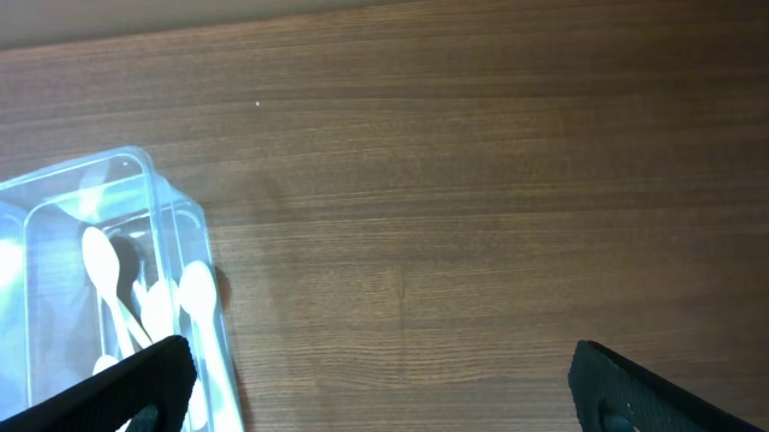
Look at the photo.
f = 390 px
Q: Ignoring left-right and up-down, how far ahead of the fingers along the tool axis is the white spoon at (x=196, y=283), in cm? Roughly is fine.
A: It's 22 cm.
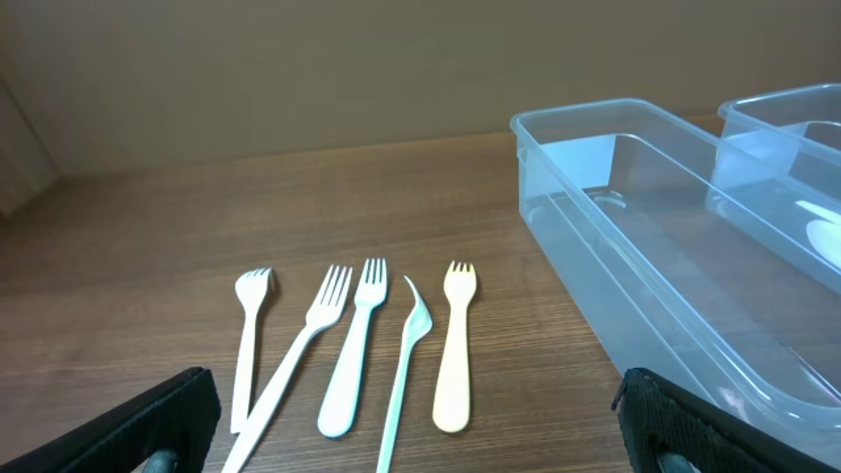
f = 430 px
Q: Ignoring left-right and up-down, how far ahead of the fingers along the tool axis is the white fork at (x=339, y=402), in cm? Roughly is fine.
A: It's 13 cm.
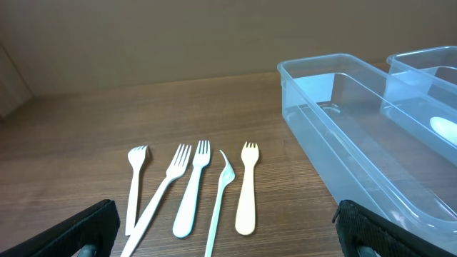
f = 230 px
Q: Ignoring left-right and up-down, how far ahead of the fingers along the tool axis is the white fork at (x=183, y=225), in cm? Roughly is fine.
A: It's 12 cm.
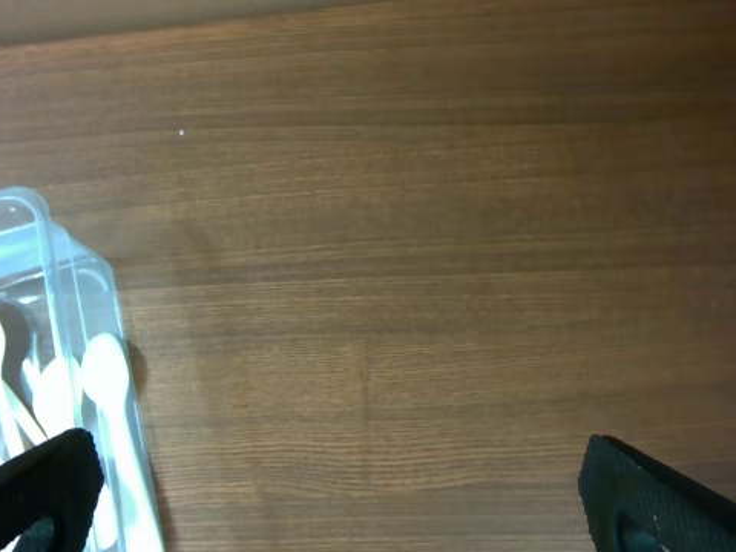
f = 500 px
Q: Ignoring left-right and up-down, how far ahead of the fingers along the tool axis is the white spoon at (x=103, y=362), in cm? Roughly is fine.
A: It's 22 cm.
